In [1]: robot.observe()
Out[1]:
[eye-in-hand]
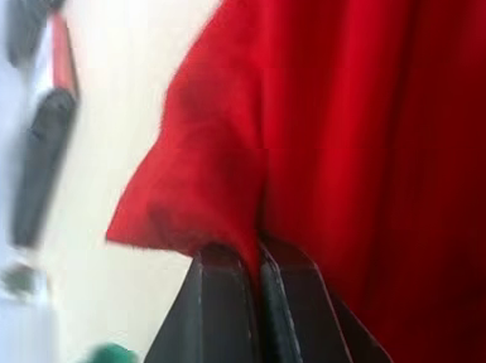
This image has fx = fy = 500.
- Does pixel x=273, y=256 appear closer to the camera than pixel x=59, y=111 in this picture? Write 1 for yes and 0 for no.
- 1
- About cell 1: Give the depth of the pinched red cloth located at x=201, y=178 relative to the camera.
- It's about 9.2 cm away.
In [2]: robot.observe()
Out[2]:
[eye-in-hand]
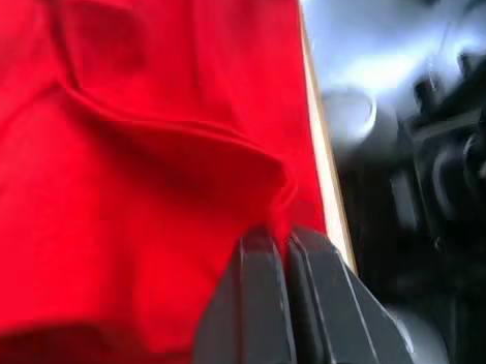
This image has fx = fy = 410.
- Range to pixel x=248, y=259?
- That's 7.2 cm.
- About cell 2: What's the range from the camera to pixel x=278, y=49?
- 18.4 cm or so.
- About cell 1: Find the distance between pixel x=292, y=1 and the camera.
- About 10.3 cm.
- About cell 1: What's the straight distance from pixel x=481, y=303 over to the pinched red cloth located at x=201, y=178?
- They're about 5.4 cm apart.
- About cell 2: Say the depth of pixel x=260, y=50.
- Estimated at 18.1 cm.
